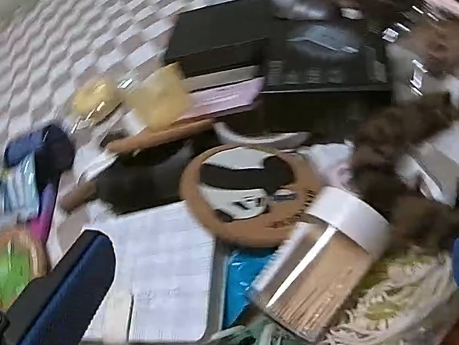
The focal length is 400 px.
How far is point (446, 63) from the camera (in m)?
0.35
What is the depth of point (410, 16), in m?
0.38
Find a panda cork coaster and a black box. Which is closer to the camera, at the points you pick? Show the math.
Panda cork coaster: at (245, 193), depth ~ 26.2 cm
Black box: at (326, 71), depth ~ 30.2 cm
Depths: 26.2 < 30.2
Closer: panda cork coaster
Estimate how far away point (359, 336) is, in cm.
17.5
